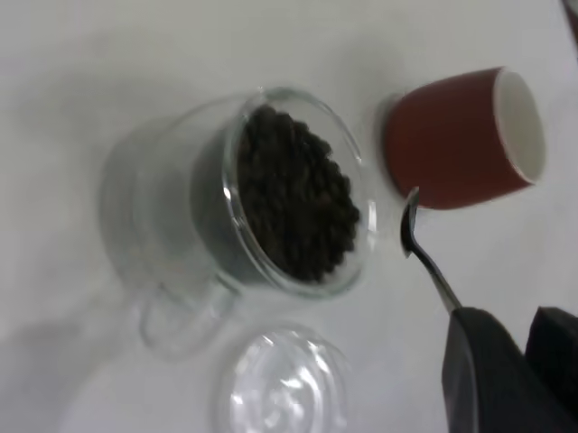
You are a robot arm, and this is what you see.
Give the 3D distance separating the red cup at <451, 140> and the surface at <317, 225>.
16.2 cm
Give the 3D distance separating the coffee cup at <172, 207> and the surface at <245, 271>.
7.0 cm
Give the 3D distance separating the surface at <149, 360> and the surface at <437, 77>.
36.1 cm
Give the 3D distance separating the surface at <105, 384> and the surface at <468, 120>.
25.7 cm
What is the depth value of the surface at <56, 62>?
Maybe 24.2 cm.
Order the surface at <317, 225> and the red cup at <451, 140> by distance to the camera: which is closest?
The surface at <317, 225>, it seems.
